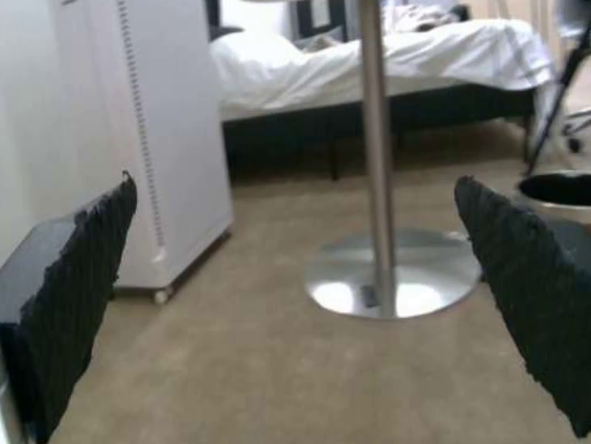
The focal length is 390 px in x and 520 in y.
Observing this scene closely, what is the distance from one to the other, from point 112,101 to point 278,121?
1.09m

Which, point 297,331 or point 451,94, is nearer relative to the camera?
point 297,331

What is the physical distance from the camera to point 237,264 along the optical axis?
4.526ft

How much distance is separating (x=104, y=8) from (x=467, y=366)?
1081mm

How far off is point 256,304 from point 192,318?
186 mm

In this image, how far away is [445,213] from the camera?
1467 mm

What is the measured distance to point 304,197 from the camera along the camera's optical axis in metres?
1.90

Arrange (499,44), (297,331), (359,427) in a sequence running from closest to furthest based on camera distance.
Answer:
(359,427) → (297,331) → (499,44)

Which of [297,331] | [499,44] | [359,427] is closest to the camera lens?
[359,427]

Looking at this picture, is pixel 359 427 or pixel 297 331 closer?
pixel 359 427

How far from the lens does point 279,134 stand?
207.1 centimetres

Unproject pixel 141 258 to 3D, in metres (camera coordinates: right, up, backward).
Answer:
(-0.473, -0.082, -1.177)

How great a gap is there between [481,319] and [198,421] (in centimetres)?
63.8

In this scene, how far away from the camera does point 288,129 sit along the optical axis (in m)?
2.05

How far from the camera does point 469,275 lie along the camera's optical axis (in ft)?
3.49

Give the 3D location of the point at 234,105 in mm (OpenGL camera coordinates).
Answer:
(-330, 466, -2062)

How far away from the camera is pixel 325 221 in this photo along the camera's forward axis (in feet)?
5.23

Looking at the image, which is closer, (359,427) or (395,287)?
(359,427)

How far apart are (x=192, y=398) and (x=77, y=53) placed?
0.79 m

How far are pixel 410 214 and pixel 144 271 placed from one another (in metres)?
0.95

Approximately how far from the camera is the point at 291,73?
77.14 inches

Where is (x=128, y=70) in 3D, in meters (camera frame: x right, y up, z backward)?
(-0.458, 0.310, -1.029)

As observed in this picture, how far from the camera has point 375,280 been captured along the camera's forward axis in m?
1.11
